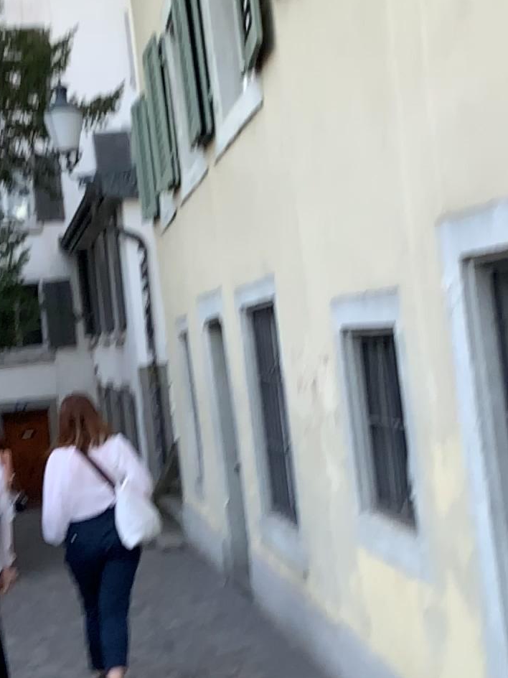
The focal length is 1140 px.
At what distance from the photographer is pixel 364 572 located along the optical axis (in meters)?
4.85

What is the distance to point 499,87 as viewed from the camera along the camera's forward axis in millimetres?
2816

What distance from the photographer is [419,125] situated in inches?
136

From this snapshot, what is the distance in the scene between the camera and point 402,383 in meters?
3.97

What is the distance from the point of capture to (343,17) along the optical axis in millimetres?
4198

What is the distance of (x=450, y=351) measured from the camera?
11.3 feet

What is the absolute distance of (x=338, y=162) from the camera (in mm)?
4507
